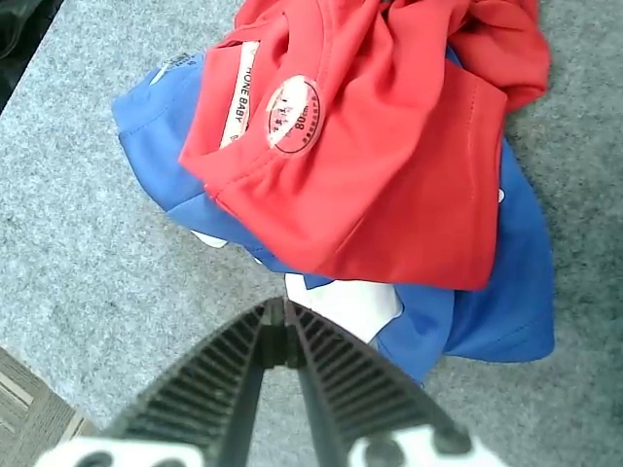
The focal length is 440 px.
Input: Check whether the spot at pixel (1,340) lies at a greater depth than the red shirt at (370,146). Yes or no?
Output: yes
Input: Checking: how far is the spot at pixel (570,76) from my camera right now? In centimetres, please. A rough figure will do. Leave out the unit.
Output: 26
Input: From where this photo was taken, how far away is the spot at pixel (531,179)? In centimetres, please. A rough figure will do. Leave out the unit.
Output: 26
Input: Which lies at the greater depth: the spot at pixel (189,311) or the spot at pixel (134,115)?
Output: spot at pixel (189,311)
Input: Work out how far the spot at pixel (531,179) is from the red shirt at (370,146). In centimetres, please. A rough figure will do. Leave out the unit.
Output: 13
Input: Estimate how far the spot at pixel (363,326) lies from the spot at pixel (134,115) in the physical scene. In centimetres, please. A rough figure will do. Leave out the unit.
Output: 18
